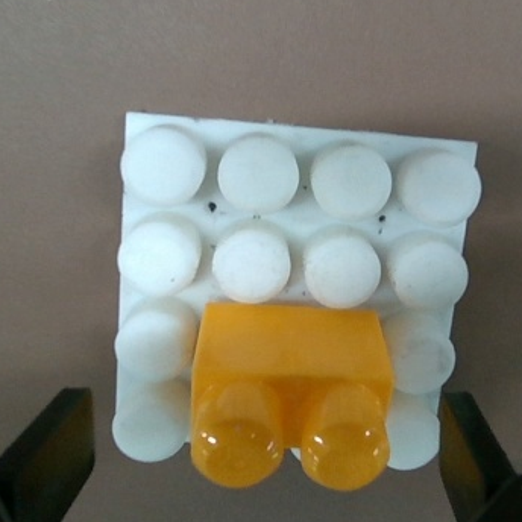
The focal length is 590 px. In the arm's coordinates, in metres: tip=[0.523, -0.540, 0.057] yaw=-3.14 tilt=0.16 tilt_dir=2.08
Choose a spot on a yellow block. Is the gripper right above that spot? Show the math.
Yellow block: pixel (293, 380)
Spot straight below the gripper: (268, 376)
Gap right in the picture ≈ 0.007 m
Gap up in the picture ≈ -0.002 m
Picture right, in the arm's axes = (cos(yaw), sin(yaw)) = (cos(-3.14), sin(-3.14)) = (-1.000, -0.002)
Picture up, in the arm's axes = (-sin(yaw), cos(yaw)) = (0.002, -1.000)
Move = gap right · picture right + gap up · picture up = 0.007 · (-1.000, -0.002) + (-0.002) · (0.002, -1.000) = (-0.007, 0.002) m
Goal = tip + move = (0.523, -0.540) + (-0.007, 0.002) = (0.516, -0.538) m
Distance to move = √((-0.007)² + 0.002²) = 0.007 m
Lined up (within 0.02 m)? 0.007 < 0.02, so yes
